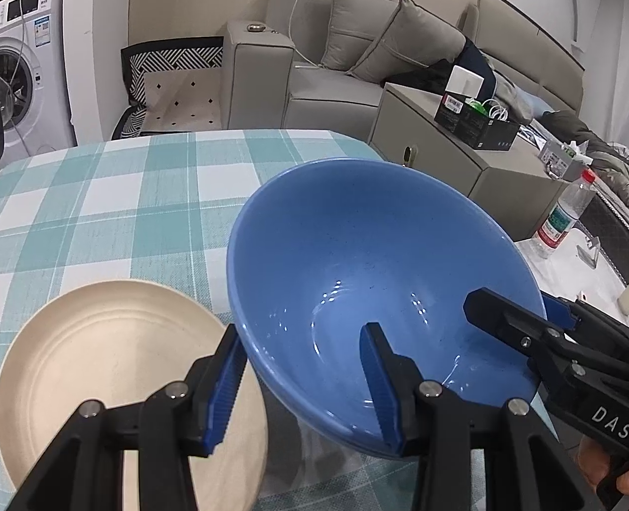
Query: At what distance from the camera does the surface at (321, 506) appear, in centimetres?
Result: 15.3 cm
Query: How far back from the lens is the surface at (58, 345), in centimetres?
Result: 16.7 cm
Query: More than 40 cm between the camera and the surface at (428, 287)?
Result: no
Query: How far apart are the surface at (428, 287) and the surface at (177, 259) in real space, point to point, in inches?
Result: 8.6 in
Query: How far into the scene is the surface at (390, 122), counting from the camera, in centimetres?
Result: 75.2 cm
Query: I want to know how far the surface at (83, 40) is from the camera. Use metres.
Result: 0.639 m
